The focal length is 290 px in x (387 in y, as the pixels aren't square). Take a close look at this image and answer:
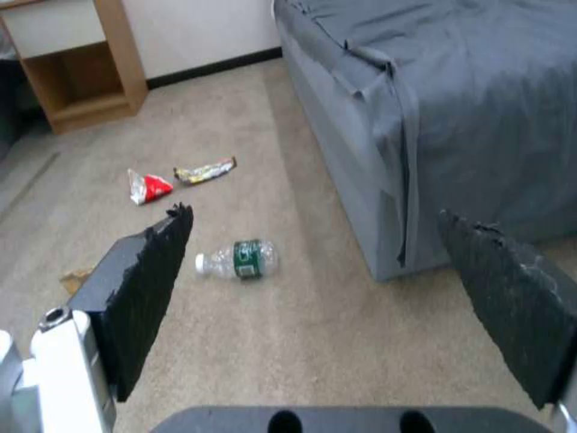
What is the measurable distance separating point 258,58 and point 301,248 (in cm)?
134.1

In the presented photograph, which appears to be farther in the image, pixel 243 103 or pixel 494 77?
pixel 243 103

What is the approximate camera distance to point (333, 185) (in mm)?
827

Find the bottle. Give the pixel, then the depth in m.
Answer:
[240,260], 0.614 m

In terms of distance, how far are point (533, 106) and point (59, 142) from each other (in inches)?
67.81

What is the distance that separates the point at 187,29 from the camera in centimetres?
162.1

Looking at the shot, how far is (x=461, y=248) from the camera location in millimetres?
105

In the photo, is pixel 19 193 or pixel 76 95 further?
pixel 76 95

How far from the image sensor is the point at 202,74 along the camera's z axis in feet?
5.744

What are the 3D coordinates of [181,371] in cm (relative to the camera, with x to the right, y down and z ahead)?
(-19.3, 20.7, 52.4)

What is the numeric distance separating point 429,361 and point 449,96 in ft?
1.013

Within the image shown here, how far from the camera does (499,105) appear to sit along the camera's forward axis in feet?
1.267

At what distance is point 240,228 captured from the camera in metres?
0.767

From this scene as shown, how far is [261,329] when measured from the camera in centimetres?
55.8

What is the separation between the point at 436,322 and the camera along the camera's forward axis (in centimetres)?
51.4

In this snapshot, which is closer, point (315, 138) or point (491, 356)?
point (491, 356)

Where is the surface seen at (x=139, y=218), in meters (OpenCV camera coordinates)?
(-0.445, 0.002, 0.866)

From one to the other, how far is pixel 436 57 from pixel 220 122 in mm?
984
